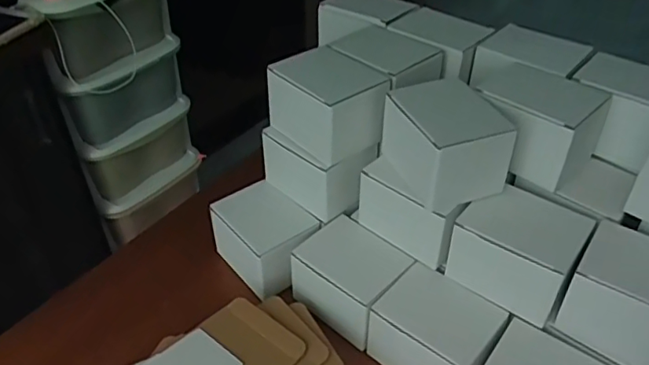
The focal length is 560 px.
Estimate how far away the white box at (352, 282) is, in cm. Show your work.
Edge pixels: (341, 215), (364, 349)
Physical size: about 16.0 cm
Size in the image = sqrt((364 - 341)^2 + (349 - 215)^2) = 136 px
Depth = focal length * physical size / size in the image = 560 * 16.0 / 136 = 65.9 cm
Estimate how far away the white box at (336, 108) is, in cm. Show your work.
Edge pixels: (267, 85), (390, 85)
Physical size: about 14.6 cm
Size in the image = 390 - 267 = 123 px
Depth = focal length * physical size / size in the image = 560 * 14.6 / 123 = 66.5 cm
